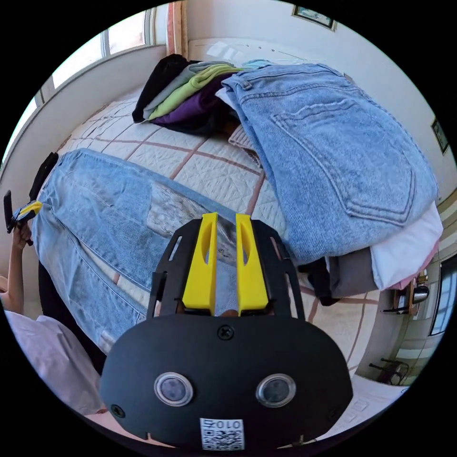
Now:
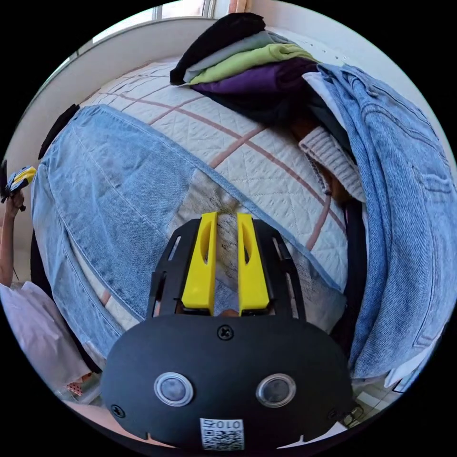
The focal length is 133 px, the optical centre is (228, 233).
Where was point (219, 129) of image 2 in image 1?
[176, 149]
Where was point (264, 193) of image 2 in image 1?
[211, 178]
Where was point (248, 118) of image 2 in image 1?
[194, 135]
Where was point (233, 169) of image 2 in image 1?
[188, 171]
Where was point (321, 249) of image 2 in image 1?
[264, 202]
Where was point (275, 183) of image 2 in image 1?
[218, 171]
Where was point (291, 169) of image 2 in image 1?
[228, 160]
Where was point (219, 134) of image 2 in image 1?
[177, 152]
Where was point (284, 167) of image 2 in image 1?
[223, 160]
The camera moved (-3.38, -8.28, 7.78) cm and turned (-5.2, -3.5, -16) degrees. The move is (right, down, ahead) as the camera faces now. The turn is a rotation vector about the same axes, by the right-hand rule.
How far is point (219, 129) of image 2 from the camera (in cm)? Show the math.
Same point in image 1: (176, 149)
Lens distortion: too large to triangulate
Estimated depth: about 19.4 cm
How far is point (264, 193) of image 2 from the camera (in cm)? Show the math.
Same point in image 1: (211, 178)
Lens distortion: small
Without the rotation = (211, 178) rotated by (5.2, 3.5, 16) degrees = (237, 162)
Parallax in y = 162 - 193 = -31 px
Pixels from centre = 162 - 233 = -71 px
Depth = (focal length * move down - pixels from centre * move ahead) / parallax = (133 * (-8.28) - (-71) * 7.78) / (-31) = (-1101.24 - (-552.38)) / (-31) = -548.86 / (-31) = 17.7 cm
